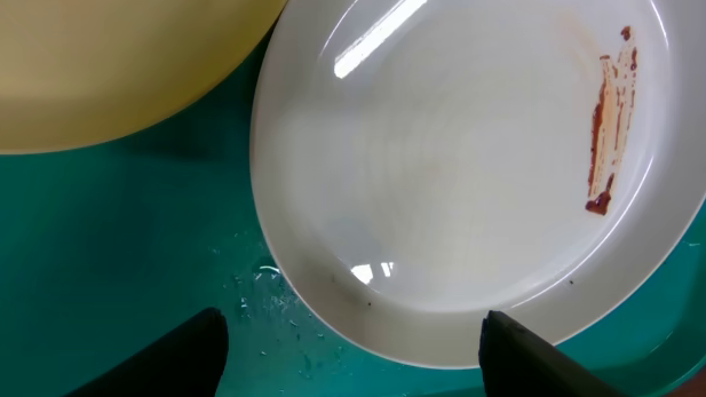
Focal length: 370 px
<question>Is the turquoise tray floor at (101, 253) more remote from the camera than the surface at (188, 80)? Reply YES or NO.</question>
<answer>YES</answer>
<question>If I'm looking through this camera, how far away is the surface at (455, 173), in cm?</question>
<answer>15.2 cm</answer>
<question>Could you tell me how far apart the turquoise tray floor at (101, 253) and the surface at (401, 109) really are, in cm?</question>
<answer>12.5 cm</answer>
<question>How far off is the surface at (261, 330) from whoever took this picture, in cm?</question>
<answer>16.2 cm</answer>
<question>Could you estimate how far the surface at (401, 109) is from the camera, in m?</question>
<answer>0.138 m</answer>
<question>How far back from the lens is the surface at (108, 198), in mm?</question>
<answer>134 mm</answer>
